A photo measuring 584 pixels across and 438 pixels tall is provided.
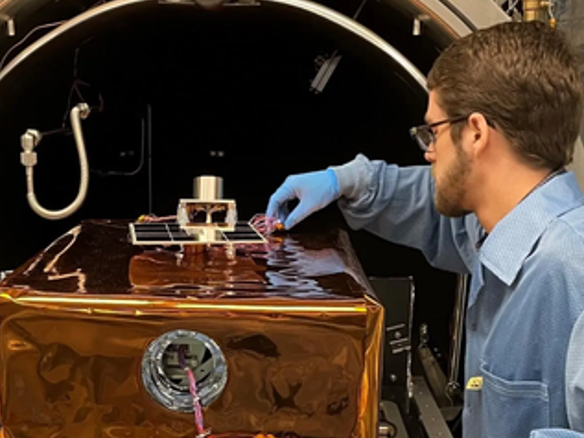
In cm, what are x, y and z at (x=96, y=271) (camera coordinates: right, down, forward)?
(-23, 6, 106)

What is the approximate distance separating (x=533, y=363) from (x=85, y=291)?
0.62 metres

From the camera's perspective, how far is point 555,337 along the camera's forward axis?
1.21m

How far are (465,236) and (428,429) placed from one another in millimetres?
368

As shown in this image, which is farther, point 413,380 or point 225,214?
point 413,380

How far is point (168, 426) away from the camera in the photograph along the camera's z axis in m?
0.96

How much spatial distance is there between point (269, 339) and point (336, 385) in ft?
0.28

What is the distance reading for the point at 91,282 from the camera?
1.00 metres

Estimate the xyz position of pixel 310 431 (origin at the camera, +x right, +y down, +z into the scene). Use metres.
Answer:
(0.02, 0.23, 0.97)

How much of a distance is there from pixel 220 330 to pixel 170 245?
1.08 ft

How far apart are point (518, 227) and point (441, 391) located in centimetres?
79

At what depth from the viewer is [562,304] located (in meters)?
1.20

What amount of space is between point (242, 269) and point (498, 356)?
40cm

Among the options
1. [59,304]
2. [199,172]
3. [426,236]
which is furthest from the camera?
[199,172]

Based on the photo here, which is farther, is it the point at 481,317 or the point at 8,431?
the point at 481,317

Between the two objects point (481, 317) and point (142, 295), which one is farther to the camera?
point (481, 317)

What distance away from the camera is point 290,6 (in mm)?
1521

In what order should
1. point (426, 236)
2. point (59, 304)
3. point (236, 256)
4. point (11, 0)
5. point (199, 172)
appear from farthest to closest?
1. point (199, 172)
2. point (426, 236)
3. point (11, 0)
4. point (236, 256)
5. point (59, 304)

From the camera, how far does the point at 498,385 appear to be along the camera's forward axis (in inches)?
49.6

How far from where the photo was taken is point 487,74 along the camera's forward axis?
132cm

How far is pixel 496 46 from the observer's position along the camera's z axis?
1.33m

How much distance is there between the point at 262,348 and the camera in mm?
946

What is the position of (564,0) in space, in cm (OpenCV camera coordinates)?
(57, -46, 202)
